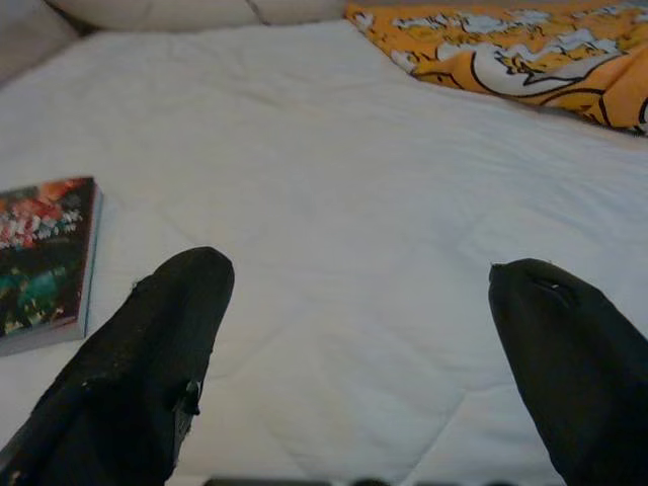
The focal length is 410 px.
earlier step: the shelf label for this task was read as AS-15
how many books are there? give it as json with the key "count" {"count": 1}
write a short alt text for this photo an open black gripper above a white bedspread-like surface with a colorful book and orange fabric nearby.
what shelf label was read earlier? it was AS-15
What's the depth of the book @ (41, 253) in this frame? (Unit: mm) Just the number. 342
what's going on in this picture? two dark gripper fingers are held open over a white quilted surface, with a thick book on the left and an orange patterned cloth at the top right.
